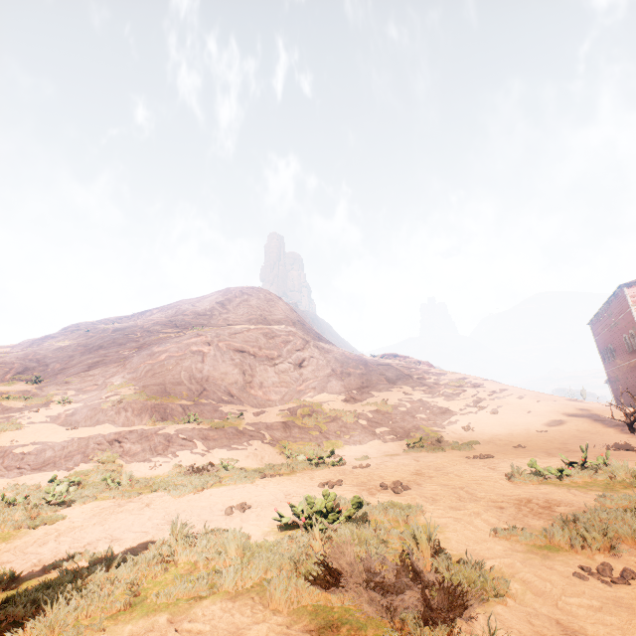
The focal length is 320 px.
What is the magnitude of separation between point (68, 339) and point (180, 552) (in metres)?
39.6

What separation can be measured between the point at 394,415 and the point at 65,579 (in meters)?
16.4

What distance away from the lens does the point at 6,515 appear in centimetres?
665

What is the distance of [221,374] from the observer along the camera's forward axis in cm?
2233

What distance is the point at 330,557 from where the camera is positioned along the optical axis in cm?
241

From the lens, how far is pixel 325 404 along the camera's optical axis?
19859mm

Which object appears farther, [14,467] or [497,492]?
[14,467]

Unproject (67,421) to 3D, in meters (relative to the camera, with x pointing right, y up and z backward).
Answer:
(-12.08, -5.00, -15.31)

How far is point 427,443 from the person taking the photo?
14133 millimetres

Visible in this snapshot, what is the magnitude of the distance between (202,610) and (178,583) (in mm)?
695

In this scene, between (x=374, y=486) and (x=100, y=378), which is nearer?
(x=374, y=486)

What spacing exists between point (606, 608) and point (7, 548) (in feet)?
25.4

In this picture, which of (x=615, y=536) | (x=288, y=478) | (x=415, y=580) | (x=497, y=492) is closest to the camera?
(x=415, y=580)

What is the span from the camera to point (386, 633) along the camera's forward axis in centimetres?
227

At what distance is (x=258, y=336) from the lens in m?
27.5

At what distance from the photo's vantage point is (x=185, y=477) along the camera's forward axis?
10.1m

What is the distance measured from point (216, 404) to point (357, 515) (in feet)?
49.0

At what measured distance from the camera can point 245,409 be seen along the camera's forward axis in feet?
60.1

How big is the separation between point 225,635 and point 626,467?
7.88 m

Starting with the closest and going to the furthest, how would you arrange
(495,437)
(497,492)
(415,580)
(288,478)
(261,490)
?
(415,580), (497,492), (261,490), (288,478), (495,437)

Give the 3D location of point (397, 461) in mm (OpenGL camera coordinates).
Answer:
(2843, -5168, -11445)

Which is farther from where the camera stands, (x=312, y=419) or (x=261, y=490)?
(x=312, y=419)

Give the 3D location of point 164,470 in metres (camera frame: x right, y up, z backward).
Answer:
(-5.53, -5.49, -11.45)
